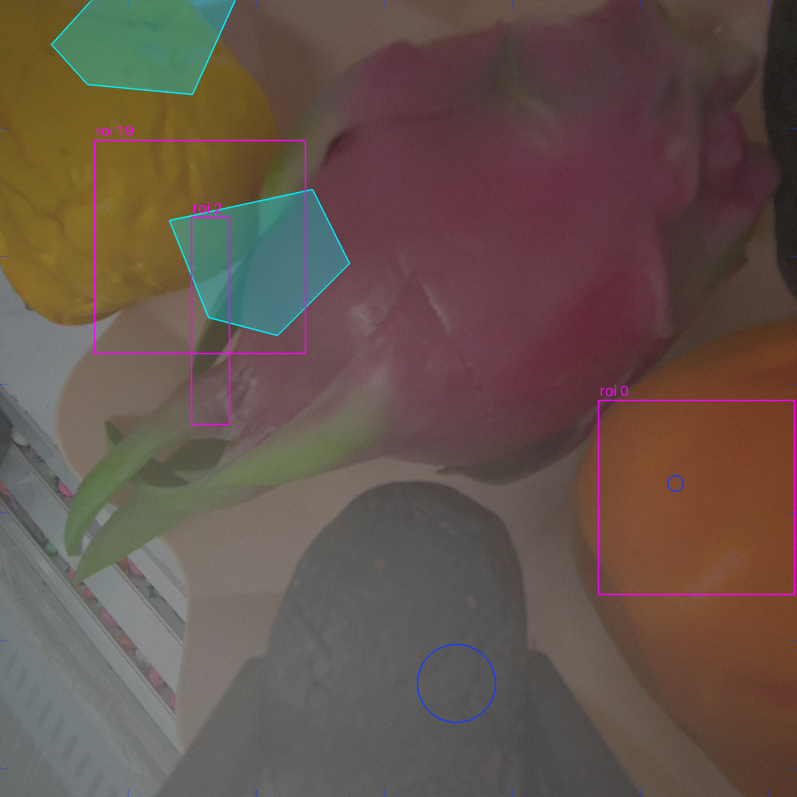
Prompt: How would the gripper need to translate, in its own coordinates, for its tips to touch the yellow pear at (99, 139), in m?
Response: 0.050 m to the left, 0.086 m up, 0.036 m forward.

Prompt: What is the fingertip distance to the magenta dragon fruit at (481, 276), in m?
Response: Approximately 0.072 m.

